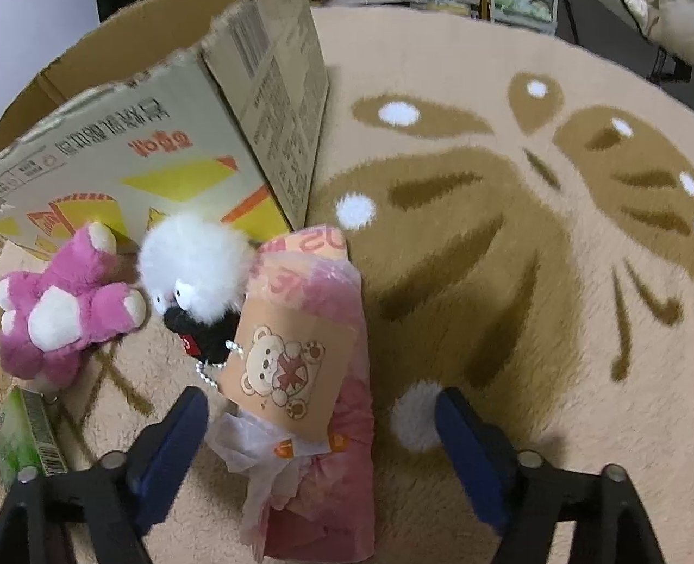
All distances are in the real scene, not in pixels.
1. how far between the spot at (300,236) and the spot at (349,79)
16.6 centimeters
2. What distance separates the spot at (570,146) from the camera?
17.0 centimeters
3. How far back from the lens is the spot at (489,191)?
16.2 centimeters
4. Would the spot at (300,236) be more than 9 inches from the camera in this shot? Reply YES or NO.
NO
